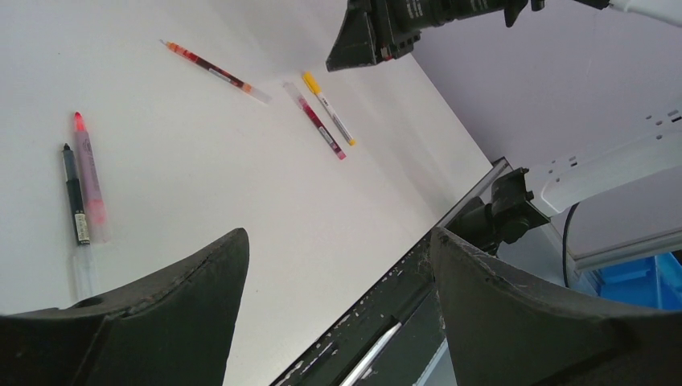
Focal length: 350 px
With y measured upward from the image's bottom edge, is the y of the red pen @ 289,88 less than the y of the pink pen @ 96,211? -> no
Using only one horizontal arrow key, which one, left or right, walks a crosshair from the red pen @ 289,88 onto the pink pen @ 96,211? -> left
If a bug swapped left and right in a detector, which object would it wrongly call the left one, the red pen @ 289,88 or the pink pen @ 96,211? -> the red pen
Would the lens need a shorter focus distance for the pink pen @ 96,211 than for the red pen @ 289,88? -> yes
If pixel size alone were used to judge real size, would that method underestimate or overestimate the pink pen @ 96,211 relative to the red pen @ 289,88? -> overestimate
